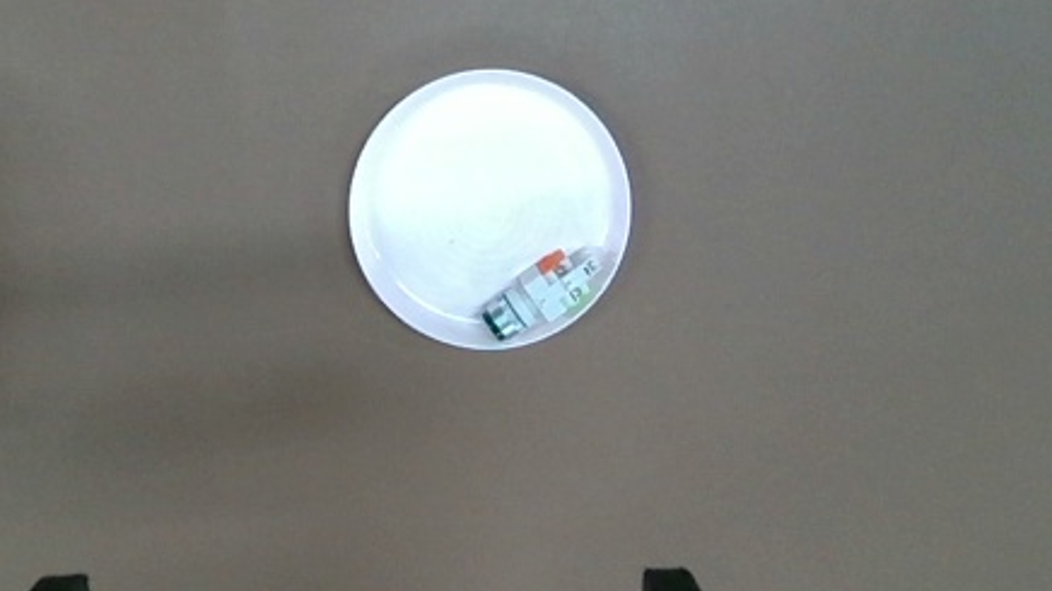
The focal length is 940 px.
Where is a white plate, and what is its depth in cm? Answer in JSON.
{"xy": [464, 184], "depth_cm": 61.9}
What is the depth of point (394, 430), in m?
0.649
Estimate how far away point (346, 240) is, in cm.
62.9
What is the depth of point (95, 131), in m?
0.618
